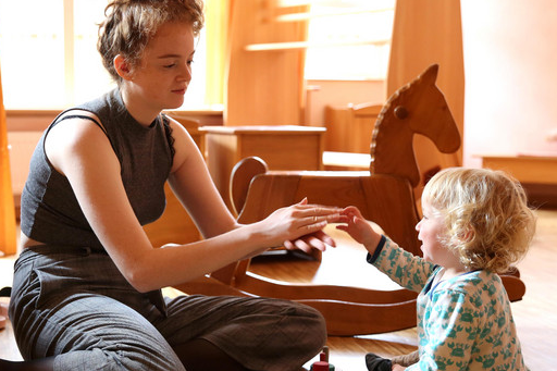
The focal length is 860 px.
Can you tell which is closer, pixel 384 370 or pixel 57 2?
pixel 384 370

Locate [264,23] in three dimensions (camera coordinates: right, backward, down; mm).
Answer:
(-77, -4753, -894)

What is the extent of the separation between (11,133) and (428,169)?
7.21 ft

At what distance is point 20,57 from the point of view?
15.1 ft

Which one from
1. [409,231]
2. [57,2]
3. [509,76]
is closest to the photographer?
[409,231]

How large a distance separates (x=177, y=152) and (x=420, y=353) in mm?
690

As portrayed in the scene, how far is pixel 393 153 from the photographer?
7.67ft

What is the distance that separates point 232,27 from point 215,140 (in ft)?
3.21

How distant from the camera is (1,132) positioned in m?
3.36

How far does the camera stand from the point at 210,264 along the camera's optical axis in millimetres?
1554

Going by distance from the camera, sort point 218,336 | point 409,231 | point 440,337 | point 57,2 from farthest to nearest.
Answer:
point 57,2, point 409,231, point 218,336, point 440,337

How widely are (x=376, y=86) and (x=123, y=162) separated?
3.71 m

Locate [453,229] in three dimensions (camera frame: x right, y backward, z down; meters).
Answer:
(0.29, -1.46, 0.07)

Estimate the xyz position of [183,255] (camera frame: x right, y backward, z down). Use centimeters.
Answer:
(-17, -156, 13)

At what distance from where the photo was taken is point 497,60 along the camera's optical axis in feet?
18.4

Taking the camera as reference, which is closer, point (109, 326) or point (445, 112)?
point (109, 326)

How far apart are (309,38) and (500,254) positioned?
3.84 meters

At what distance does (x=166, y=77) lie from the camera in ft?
5.40

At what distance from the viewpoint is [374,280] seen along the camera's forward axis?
2981mm

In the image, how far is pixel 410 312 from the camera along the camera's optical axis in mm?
2205

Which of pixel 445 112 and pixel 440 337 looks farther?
pixel 445 112

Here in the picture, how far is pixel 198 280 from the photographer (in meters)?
2.36

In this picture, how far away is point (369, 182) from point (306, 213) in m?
0.82
